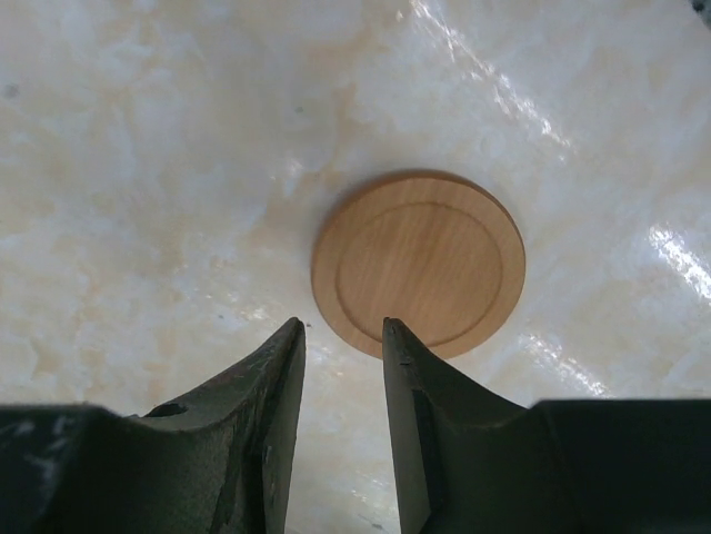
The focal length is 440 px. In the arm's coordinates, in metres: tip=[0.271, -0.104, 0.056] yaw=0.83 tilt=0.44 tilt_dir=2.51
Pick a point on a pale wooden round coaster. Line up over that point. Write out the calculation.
Pale wooden round coaster: pixel (419, 263)
Spot straight below the gripper: (351, 276)
Gap right in the picture ≈ 0.029 m
Gap up in the picture ≈ 0.006 m
Picture right, in the arm's axes = (cos(yaw), sin(yaw)) = (cos(0.83), sin(0.83)) = (0.675, 0.738)
Picture up, in the arm's axes = (-sin(yaw), cos(yaw)) = (-0.738, 0.675)
Move = gap right × picture right + gap up × picture up = 0.029 × (0.675, 0.738) + 0.006 × (-0.738, 0.675) = (0.015, 0.025) m
Goal = tip + move = (0.271, -0.104) + (0.015, 0.025) = (0.286, -0.079) m
Length of the move = √(0.015² + 0.025²) = 0.029 m
Already lined up (within 0.02 m)? 0.029 ≥ 0.02, so no
